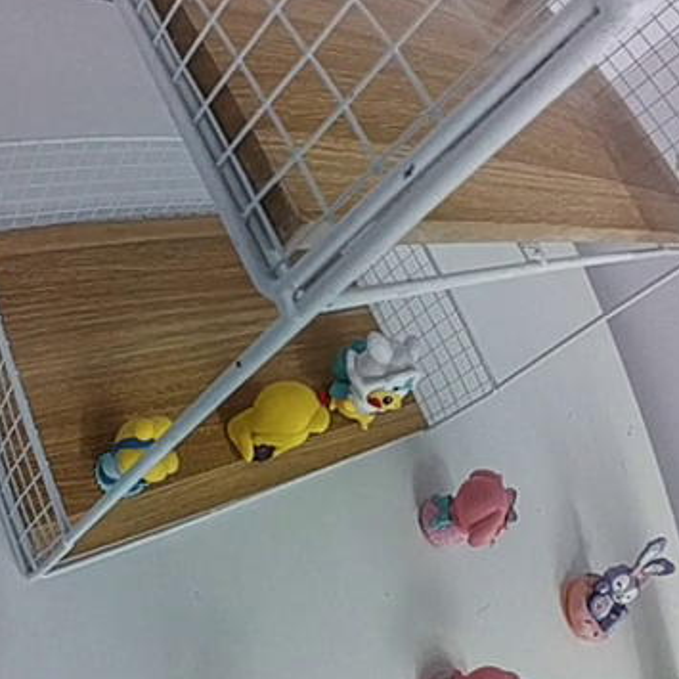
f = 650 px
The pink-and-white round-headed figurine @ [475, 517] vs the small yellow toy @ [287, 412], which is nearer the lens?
The small yellow toy sits closer.
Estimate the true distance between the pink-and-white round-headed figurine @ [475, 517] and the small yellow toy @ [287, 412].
Roughly 15.8 cm in a straight line.
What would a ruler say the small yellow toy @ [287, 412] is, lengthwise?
Maybe 5.5 cm.
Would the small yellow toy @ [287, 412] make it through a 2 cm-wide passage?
no
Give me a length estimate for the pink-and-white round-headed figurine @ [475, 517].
Roughly 6.7 cm at its longest.
